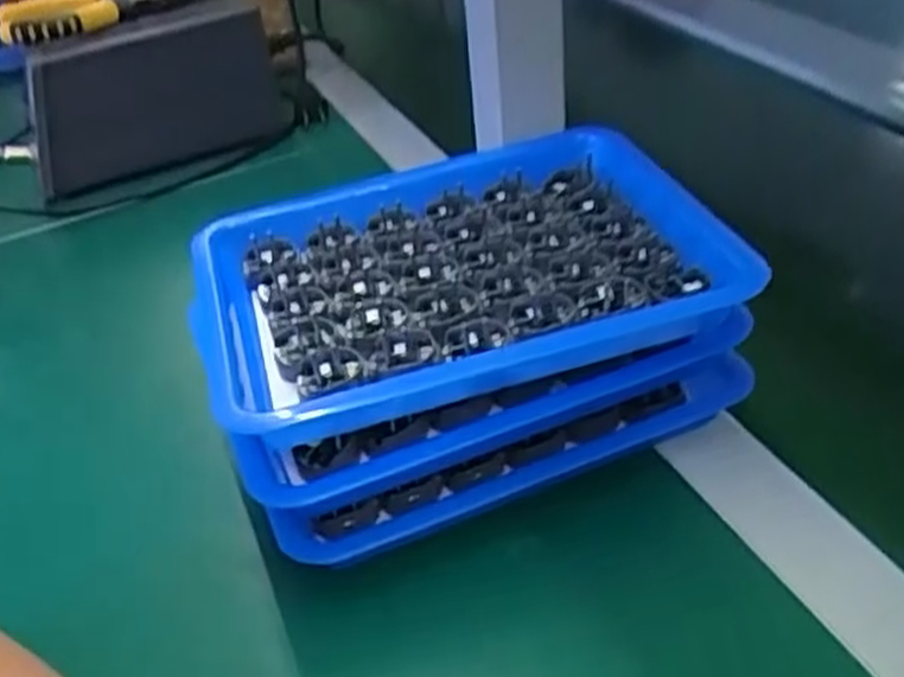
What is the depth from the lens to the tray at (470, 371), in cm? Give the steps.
Opposite edges: (207, 393), (750, 246)
Actual span across the line of sight ≈ 24.5 cm
Span in the image = √((750 − 207)² + (393 − 246)²) = 563 px
Focal length ≈ 930 px
Distance = focal length × actual span ÷ span in the image = 930 × 24.5 ÷ 563 = 40.5 cm
